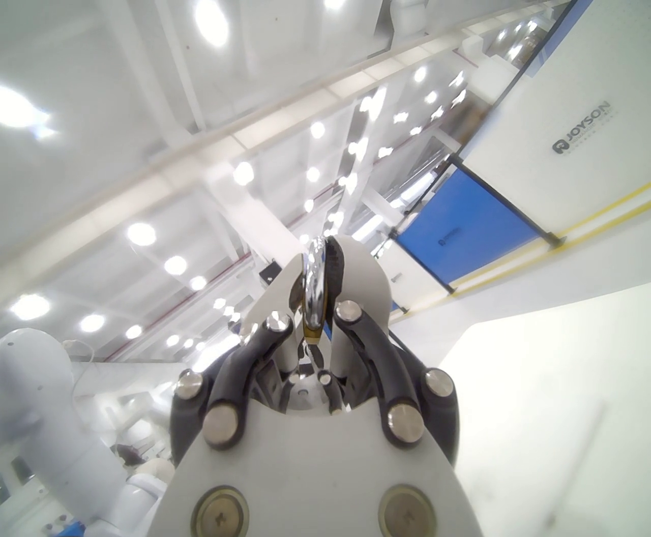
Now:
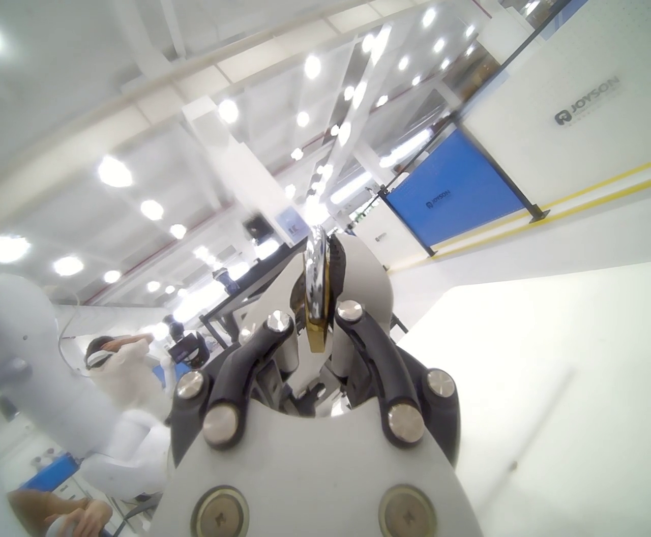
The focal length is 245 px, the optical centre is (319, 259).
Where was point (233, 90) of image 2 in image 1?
[248, 154]
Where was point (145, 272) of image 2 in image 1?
[166, 327]
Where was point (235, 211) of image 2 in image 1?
[252, 262]
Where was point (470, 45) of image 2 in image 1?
[461, 93]
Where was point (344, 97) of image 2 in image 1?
[348, 152]
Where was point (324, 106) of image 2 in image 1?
[331, 161]
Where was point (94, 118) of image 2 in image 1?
[124, 186]
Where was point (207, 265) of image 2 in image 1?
[225, 317]
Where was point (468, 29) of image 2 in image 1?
[458, 80]
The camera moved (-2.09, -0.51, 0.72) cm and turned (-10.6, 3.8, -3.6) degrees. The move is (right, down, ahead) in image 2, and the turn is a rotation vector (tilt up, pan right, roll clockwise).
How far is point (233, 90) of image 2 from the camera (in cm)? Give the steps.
Match in image 1: (248, 154)
Lens distortion: small
With the camera's turn undone = (248, 154) rotated by (10.6, -3.8, 3.6) degrees = (230, 86)
Disparity in y = 86 - 90 = -4 px, too small to triangulate
Depth by eye ≈ 282.0 cm
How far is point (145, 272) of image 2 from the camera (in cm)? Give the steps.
Match in image 1: (166, 327)
Lens distortion: small
With the camera's turn undone = (166, 327) rotated by (10.6, -3.8, 3.6) degrees = (145, 272)
Disparity in x = 145 - 145 = 0 px, too small to triangulate
Depth by eye ≈ 541.6 cm
